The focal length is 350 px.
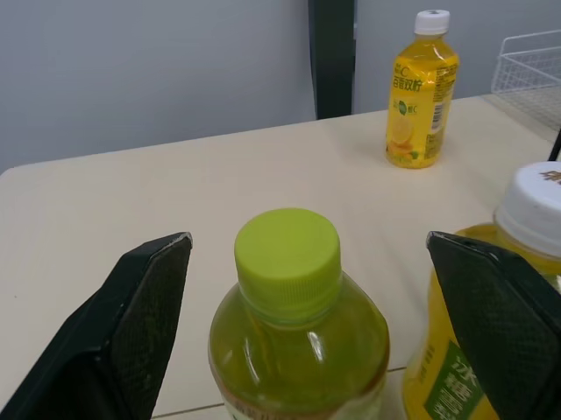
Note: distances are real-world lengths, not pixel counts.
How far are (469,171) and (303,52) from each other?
367mm

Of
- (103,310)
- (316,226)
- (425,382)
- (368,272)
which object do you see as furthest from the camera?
(368,272)

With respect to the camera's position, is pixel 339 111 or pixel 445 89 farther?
pixel 339 111

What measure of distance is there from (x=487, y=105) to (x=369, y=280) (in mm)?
389

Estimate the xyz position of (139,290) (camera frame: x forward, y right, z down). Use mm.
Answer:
(66, -27, 15)

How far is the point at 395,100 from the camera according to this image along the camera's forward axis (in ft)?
1.192

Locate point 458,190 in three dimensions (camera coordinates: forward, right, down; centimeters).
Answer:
(35.4, 18.2, -2.1)

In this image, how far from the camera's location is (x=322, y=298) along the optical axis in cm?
8.9

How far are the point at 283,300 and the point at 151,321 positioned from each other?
0.100 ft

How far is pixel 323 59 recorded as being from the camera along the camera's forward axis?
1.984 ft

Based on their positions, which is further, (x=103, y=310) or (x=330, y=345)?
(x=330, y=345)

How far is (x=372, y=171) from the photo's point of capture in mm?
400

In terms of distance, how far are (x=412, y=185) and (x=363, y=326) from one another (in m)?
0.291

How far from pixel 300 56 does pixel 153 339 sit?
619 mm

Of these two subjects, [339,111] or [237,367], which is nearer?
[237,367]

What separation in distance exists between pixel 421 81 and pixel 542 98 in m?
0.288

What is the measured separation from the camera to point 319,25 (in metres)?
0.569

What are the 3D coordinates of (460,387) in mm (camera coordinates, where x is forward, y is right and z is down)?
(133, 70, 69)

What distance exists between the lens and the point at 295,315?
8.8 centimetres

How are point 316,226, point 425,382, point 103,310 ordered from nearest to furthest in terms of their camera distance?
1. point 103,310
2. point 316,226
3. point 425,382

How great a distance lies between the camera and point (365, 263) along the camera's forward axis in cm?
28.5

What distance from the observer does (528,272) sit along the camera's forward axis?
0.068 metres

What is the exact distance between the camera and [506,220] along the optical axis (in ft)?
0.356
